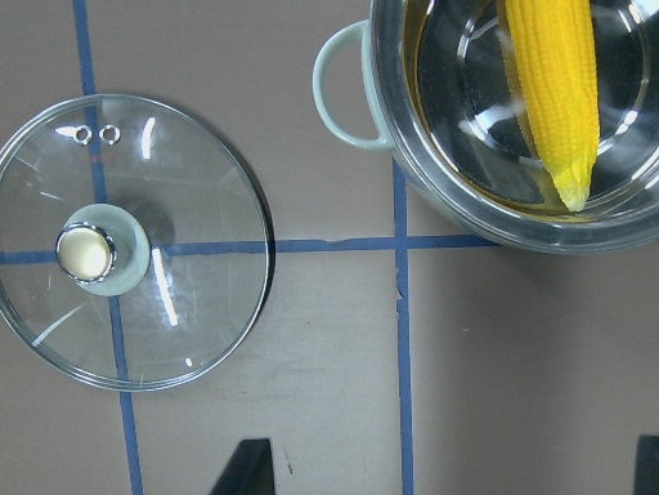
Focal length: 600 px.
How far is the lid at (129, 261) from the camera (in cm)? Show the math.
Real size ~ 23.9 cm
Edge pixels: (129, 96), (129, 389)
Size in pixels = 389 - 96 = 293 px
Distance = focal length * real size / size in pixels = 600 * 23.9 / 293 = 48.9 cm
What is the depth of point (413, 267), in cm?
48.6
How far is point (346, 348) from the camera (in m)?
0.500
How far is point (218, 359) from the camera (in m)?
0.502
